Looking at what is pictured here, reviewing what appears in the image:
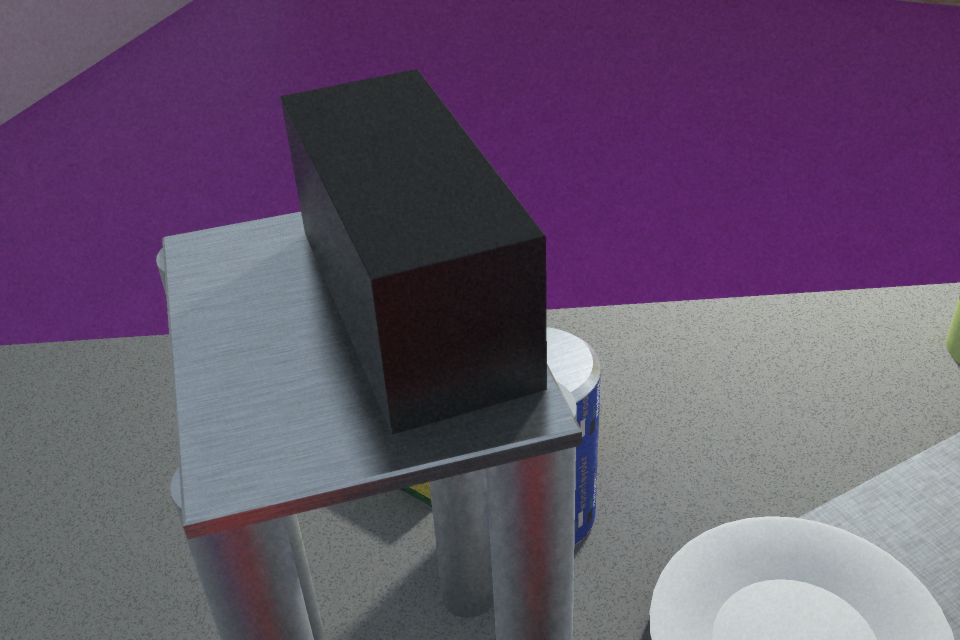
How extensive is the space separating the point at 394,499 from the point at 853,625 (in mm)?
271

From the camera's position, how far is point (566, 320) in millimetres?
769

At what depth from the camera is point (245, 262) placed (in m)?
0.396

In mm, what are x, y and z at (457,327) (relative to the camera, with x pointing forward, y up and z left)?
(304, -2, 7)

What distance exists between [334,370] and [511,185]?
2.167 m

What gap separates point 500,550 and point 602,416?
34.0 cm

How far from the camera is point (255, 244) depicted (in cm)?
40.6

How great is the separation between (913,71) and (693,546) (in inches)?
103.94

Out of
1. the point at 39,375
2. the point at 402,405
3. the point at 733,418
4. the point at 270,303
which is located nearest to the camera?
the point at 402,405

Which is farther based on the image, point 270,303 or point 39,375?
point 39,375

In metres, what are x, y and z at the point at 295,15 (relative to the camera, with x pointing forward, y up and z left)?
(3.363, 0.985, 0.597)

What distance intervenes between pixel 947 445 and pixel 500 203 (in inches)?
18.20

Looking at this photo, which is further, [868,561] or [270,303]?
[868,561]

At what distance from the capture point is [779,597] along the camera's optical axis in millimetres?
566

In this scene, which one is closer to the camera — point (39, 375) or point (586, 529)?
point (586, 529)

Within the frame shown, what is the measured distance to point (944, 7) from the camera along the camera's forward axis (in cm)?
317.9

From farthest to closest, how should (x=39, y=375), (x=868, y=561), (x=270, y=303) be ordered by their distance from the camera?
(x=39, y=375) > (x=868, y=561) > (x=270, y=303)

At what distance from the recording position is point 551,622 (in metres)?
0.376

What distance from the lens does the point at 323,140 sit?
0.345 metres

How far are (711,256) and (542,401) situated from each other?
6.415 ft

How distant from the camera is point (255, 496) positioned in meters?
0.303

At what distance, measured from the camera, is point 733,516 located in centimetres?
61.7

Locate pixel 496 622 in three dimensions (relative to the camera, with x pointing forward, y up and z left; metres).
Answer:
(0.391, -0.114, -0.006)
